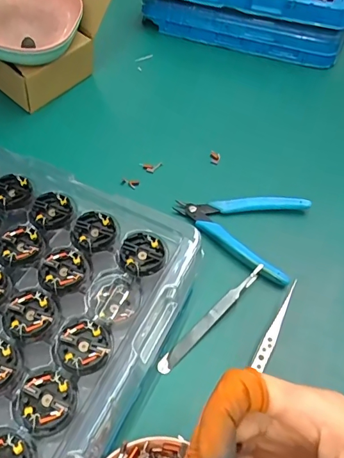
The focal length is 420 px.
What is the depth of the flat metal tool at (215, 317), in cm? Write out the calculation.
Opposite edges: (263, 267), (158, 372)
Real size across the view ≈ 11.5 cm
Apparent size = √((263 − 158)² + (372 − 267)²) = 148 px
Distance from the camera = focal length × real size / apparent size = 420 × 11.5 / 148 = 32.6 cm
